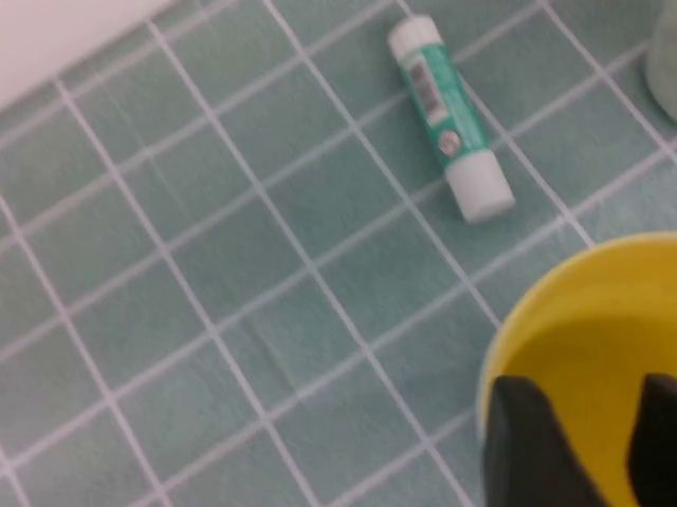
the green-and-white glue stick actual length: 95 millimeters.
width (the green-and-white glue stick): 20 millimeters.
